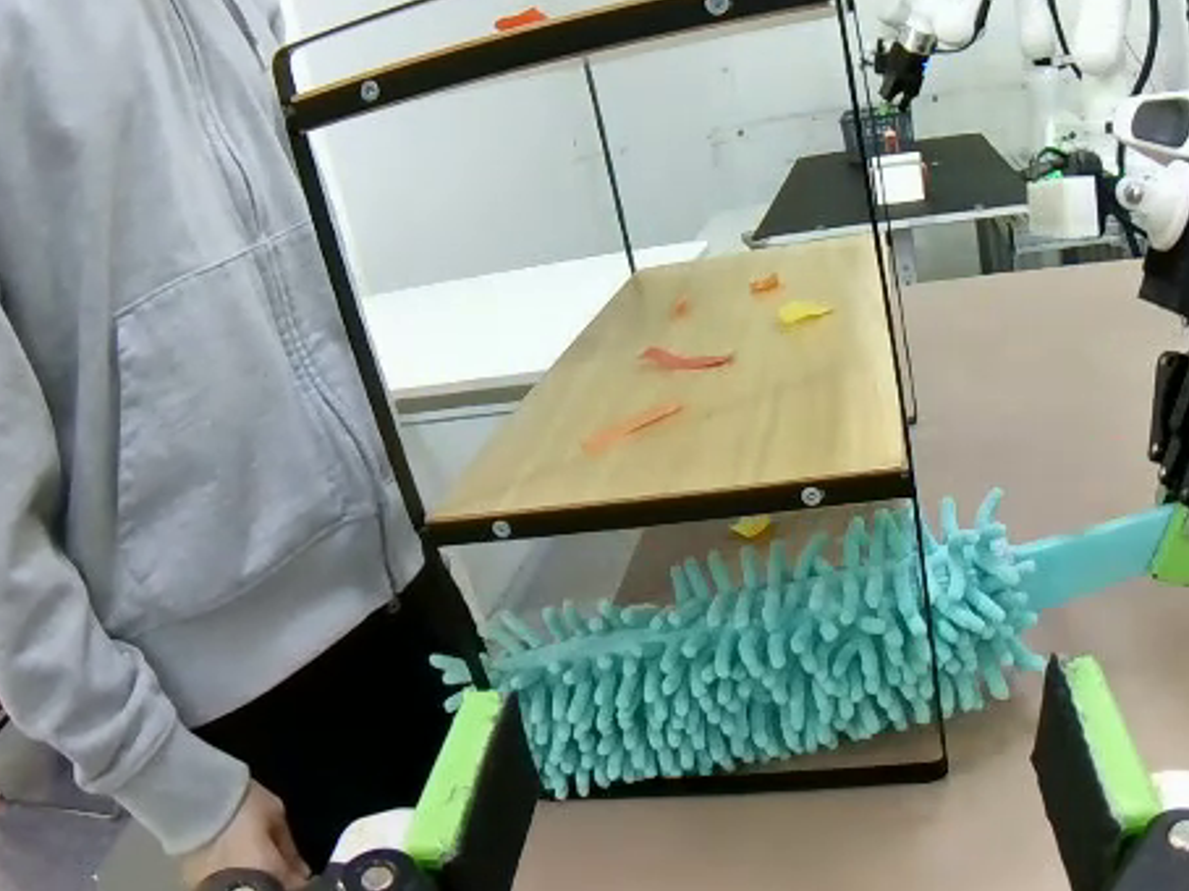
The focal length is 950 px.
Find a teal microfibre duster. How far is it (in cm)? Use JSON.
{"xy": [779, 659], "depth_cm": 40.4}
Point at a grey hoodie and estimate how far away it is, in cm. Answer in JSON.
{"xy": [127, 465], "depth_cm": 44.9}
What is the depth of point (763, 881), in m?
0.37
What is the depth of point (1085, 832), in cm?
11.0
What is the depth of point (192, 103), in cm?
49.8
